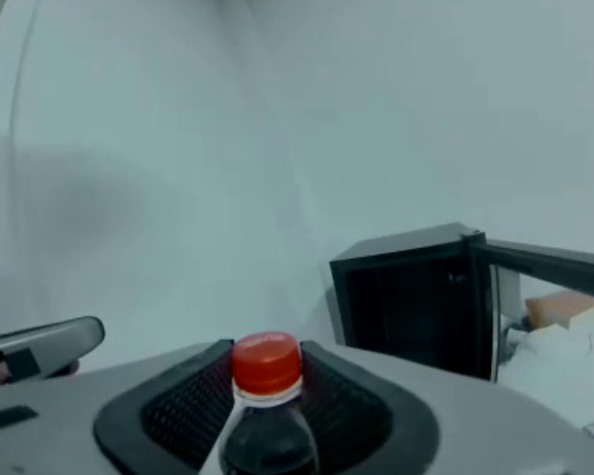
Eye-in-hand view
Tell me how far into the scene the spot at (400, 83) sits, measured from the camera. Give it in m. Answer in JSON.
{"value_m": 0.779}

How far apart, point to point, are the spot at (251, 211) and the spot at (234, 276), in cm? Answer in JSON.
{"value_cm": 28.6}

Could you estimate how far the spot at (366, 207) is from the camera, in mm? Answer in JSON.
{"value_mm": 930}

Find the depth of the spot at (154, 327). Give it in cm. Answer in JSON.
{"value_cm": 51.4}

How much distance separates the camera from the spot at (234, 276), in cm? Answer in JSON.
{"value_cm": 79.0}

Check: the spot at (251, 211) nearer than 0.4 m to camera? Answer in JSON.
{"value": false}

